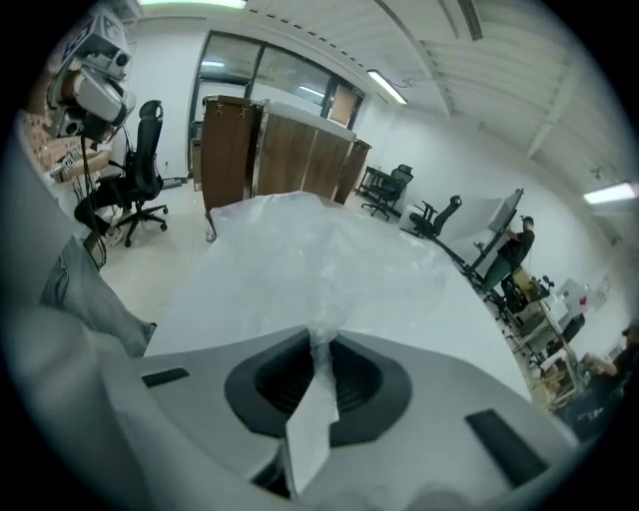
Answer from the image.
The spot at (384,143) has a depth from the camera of 3.18 m.
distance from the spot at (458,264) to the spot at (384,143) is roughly 3.36 m
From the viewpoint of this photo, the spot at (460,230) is 2.35 m away.
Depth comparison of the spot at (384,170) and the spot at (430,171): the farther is the spot at (384,170).
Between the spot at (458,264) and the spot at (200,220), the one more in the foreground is the spot at (200,220).
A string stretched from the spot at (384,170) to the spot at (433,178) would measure 1.24 m.
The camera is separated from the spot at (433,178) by 2.56 m.
